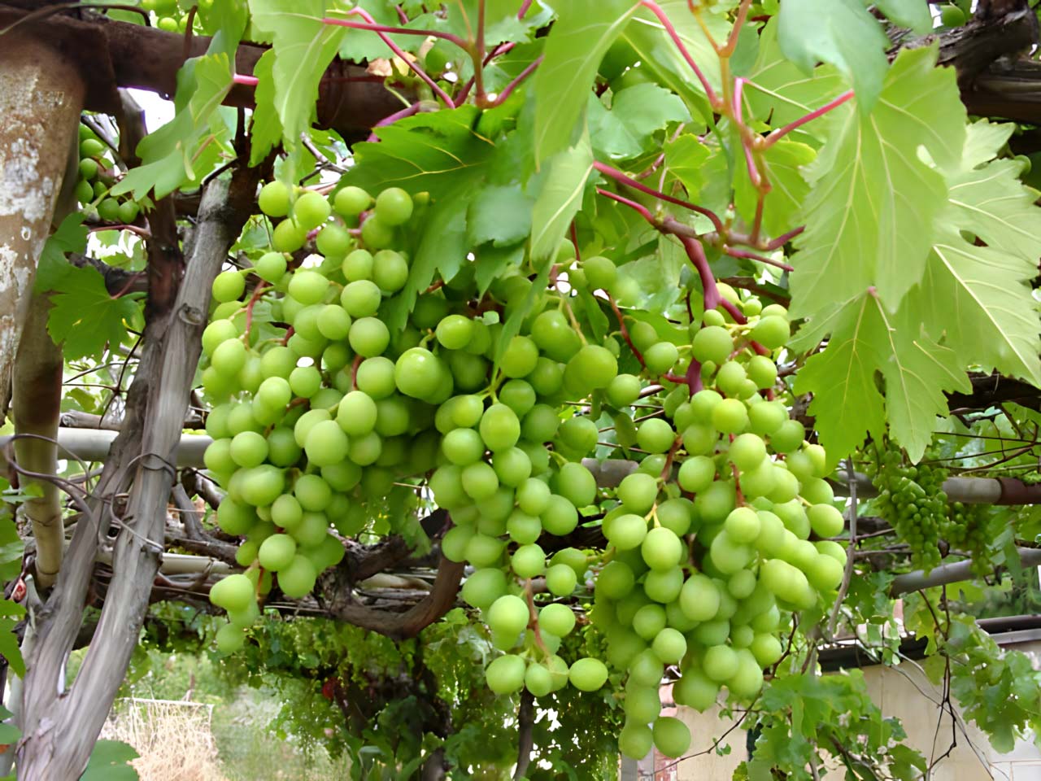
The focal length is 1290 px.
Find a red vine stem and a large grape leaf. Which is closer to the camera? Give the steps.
Red vine stem: at (391, 29), depth ~ 66.7 cm
Large grape leaf: at (878, 188), depth ~ 58.2 cm
Comparison: 58.2 < 66.7
Closer: large grape leaf
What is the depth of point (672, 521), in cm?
69.5
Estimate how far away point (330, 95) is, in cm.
89.5
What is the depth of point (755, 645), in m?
0.728
